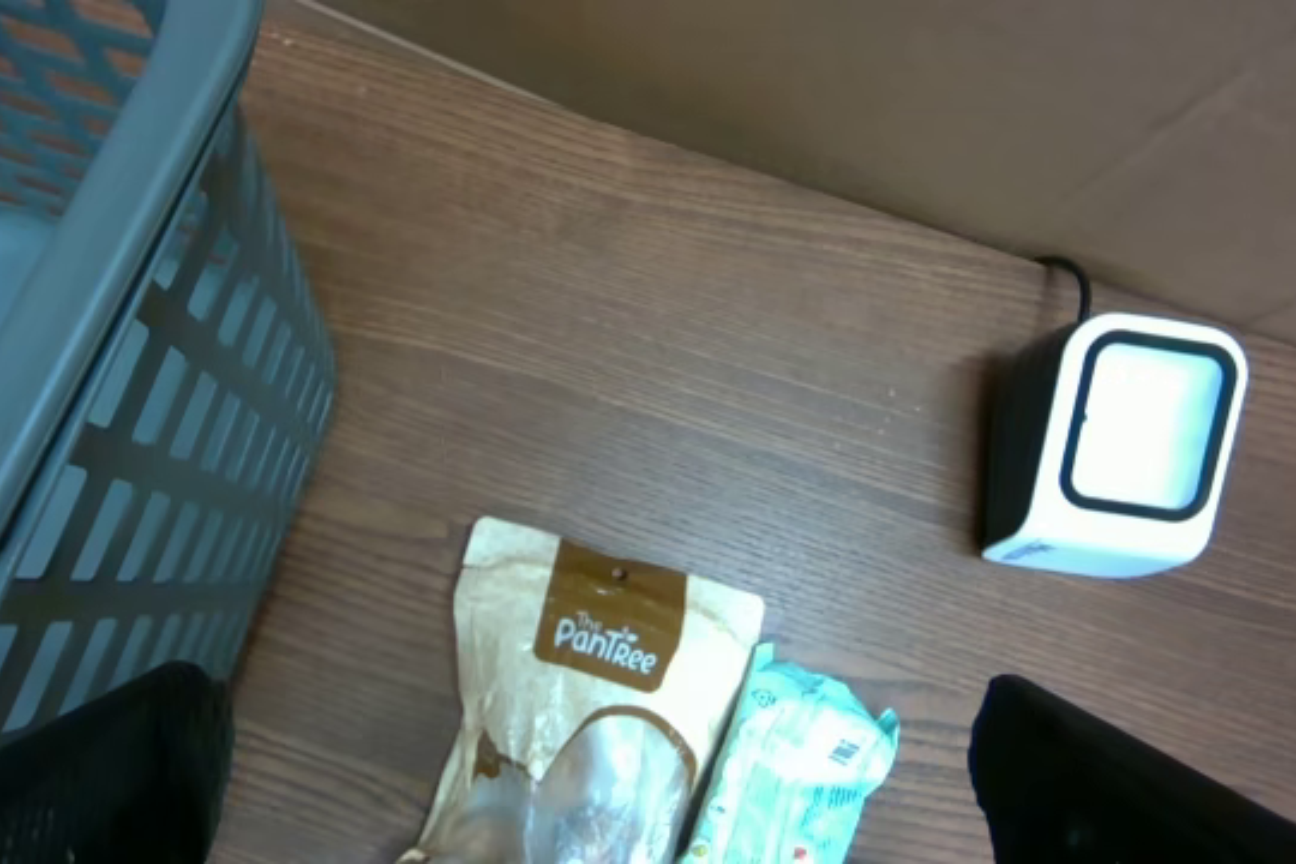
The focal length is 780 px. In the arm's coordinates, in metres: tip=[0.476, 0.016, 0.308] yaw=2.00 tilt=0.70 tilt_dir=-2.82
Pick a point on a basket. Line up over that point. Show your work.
Basket: at (82, 368)
Where the gripper would land: (540, 648)
Gap right in the picture ~ -0.086 m
Gap up in the picture ~ 0.053 m
Picture right, in the arm's axes = (cos(yaw), sin(yaw)) = (cos(2.00), sin(2.00)) = (-0.416, 0.909)
Picture up, in the arm's axes = (-sin(yaw), cos(yaw)) = (-0.909, -0.416)
Move = gap right * picture right + gap up * picture up = -0.086 * (-0.416, 0.909) + 0.053 * (-0.909, -0.416) = (-0.012, -0.100) m
Goal = tip + move = (0.476, 0.016) + (-0.012, -0.100) = (0.464, -0.084) m
Length of the move = sqrt((-0.012)**2 + (-0.100)**2) = 0.101 m
Lined up to begin with (within 0.02 m)? 0.101 >= 0.02, so no
